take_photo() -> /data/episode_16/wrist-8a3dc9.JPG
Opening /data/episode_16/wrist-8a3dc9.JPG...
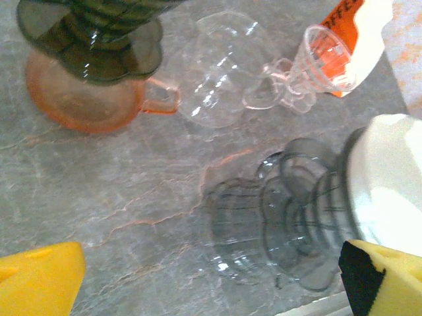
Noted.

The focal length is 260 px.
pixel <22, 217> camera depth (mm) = 200
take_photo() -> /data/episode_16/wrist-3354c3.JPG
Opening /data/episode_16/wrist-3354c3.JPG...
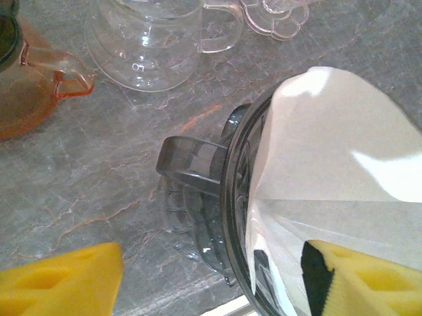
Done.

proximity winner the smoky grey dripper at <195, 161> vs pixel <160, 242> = smoky grey dripper at <195, 161>
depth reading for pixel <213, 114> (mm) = 274
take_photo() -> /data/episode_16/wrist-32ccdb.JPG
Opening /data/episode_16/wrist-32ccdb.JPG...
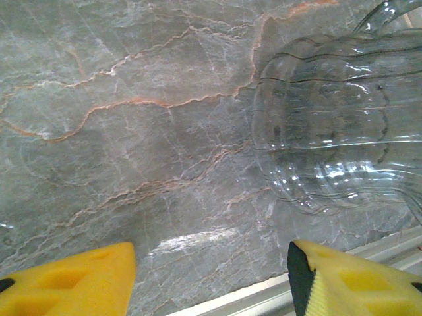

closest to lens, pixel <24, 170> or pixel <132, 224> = pixel <24, 170>
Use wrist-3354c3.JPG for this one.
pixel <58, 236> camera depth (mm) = 212
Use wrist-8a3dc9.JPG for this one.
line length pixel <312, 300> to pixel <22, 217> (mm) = 320
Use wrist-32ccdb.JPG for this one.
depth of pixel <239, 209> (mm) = 155
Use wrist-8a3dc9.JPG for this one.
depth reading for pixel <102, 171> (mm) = 241
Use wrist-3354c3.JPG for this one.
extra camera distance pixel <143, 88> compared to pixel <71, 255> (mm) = 176
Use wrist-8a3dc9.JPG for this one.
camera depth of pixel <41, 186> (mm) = 213
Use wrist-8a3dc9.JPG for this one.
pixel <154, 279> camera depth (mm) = 232
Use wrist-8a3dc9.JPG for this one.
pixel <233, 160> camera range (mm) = 320
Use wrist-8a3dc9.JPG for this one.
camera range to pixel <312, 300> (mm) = 311
